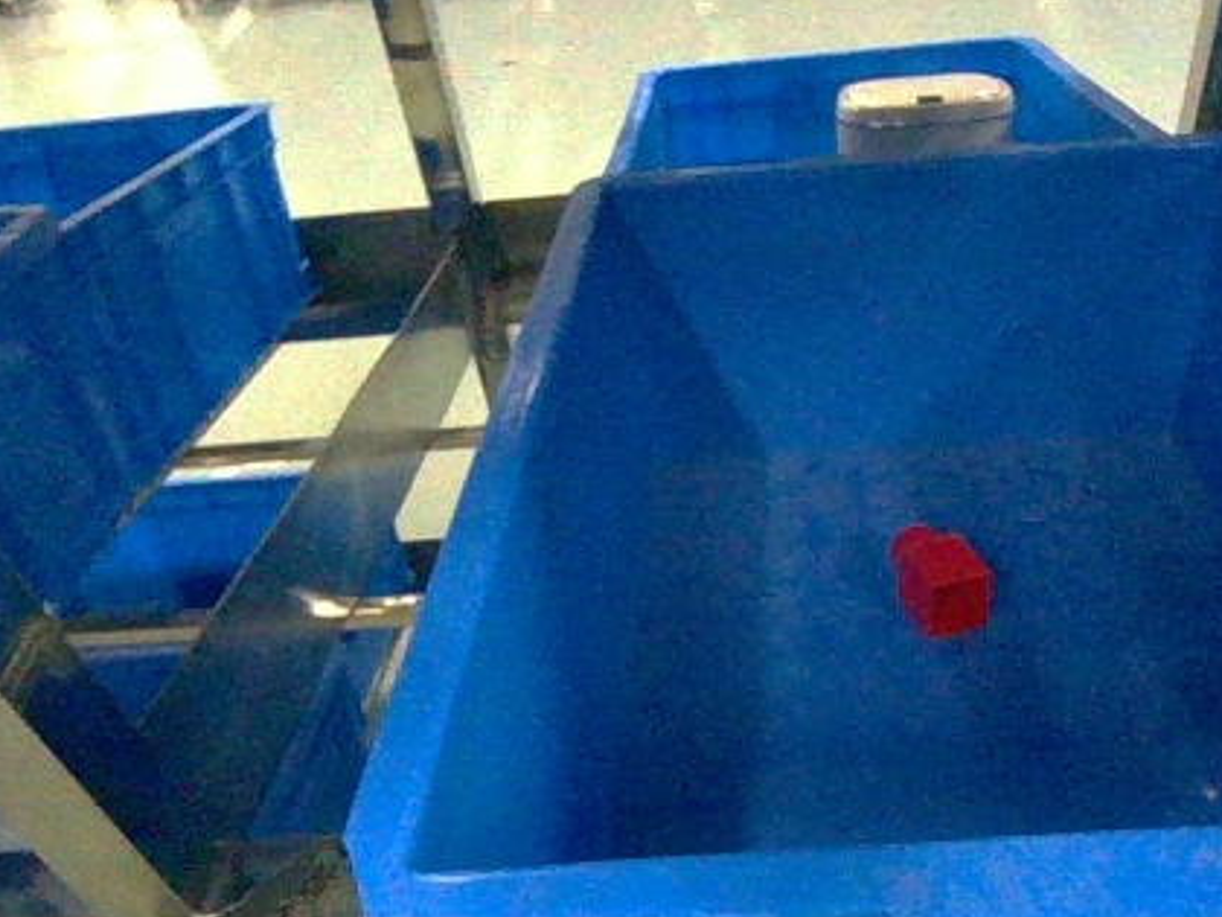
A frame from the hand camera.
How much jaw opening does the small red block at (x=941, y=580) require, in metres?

0.048 m

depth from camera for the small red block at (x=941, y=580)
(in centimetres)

54.8 cm

